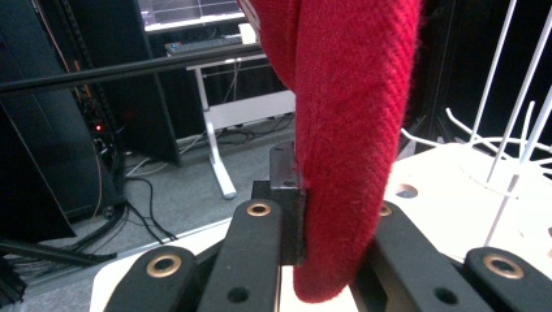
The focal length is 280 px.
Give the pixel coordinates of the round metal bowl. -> I can't spot any round metal bowl.
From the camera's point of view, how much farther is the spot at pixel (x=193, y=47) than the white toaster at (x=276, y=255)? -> This image doesn't seem to have a white toaster in it.
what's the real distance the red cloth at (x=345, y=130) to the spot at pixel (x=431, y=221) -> Somewhere around 0.5 m.
